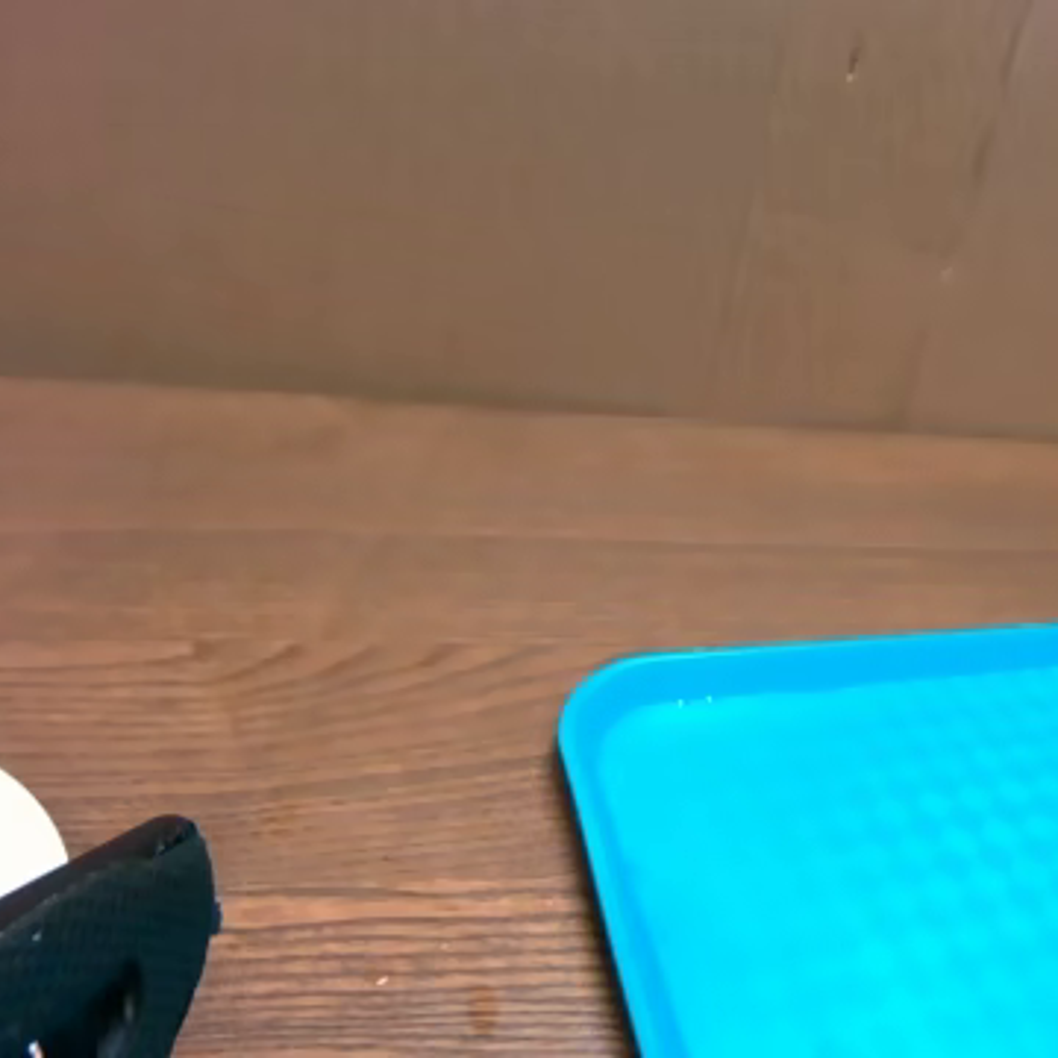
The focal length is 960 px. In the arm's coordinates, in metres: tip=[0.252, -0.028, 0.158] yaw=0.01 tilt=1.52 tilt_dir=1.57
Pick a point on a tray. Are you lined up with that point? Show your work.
Tray: pixel (965, 794)
Spot straight below the gripper: below the picture
Gap right in the picture ≈ 0.137 m
Gap up in the picture ≈ 0.195 m
Picture right, in the arm's axes = (cos(yaw), sin(yaw)) = (cos(0.01), sin(0.01)) = (1.000, 0.010)
Picture up, in the arm's axes = (-sin(yaw), cos(yaw)) = (-0.010, 1.000)
Move = gap right * picture right + gap up * picture up = 0.137 * (1.000, 0.010) + 0.195 * (-0.010, 1.000) = (0.135, 0.196) m
Target = tip + move = (0.252, -0.028) + (0.135, 0.196) = (0.387, 0.168) m
Distance to move = sqrt(0.135^2 + 0.196^2) = 0.238 m
Lined up (within 0.02 m)? 0.238 >= 0.02, so no
